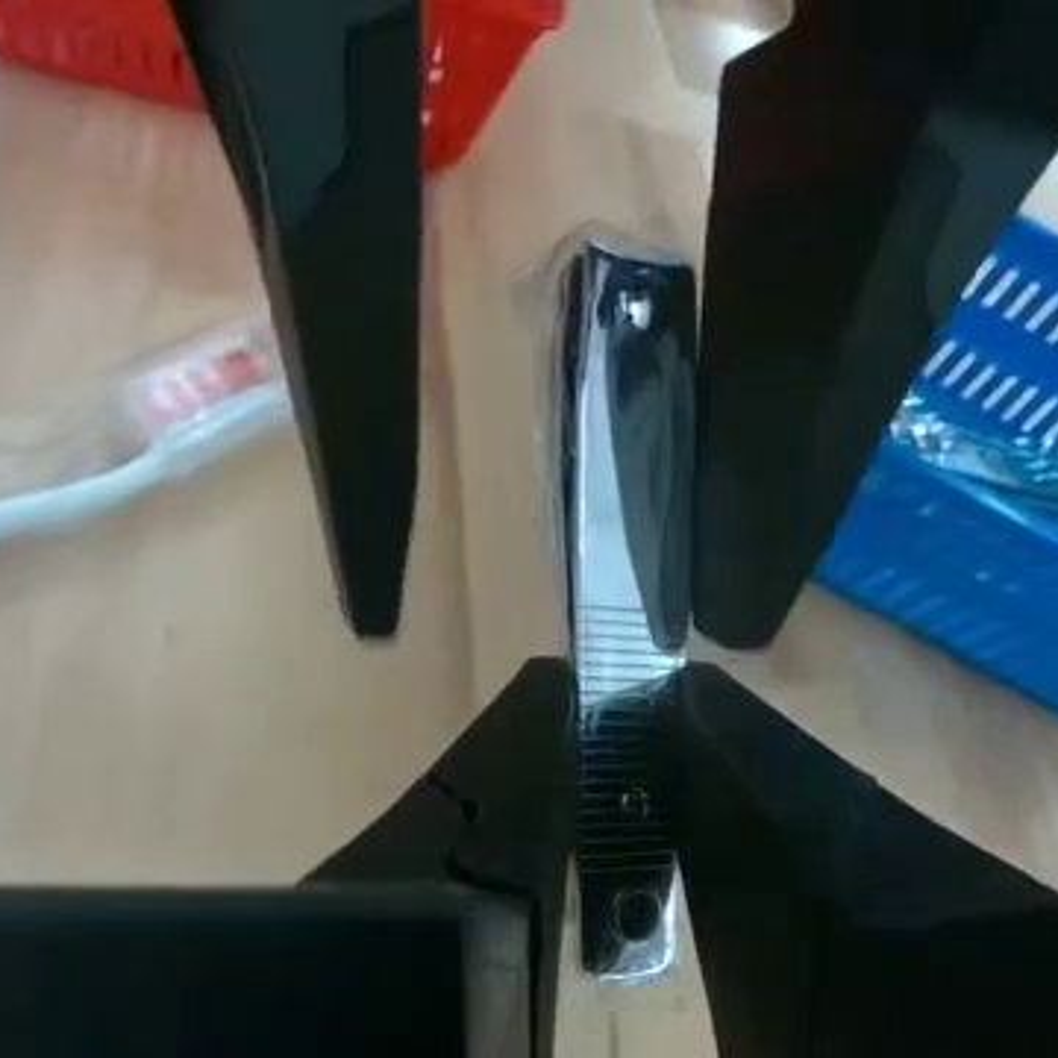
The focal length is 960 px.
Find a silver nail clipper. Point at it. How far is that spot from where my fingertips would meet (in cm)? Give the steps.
Where the fingertips would meet: pixel (640, 693), depth ≈ 10.9 cm
Silver nail clipper: pixel (624, 468), depth ≈ 10.2 cm
Ahead = object depth − fingertip depth = 10.2 − 10.9 = -0.7 cm
Right of the fingertips ≈ -0.2 cm
Down from the fingertips ≈ -2.5 cm
Distance = √(ahead² + right² + down²) = √((-0.7)² + (-0.2)² + (-2.5)²) = 2.6 cm
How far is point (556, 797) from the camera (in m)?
0.080
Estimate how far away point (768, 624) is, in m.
0.101
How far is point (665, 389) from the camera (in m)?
0.104
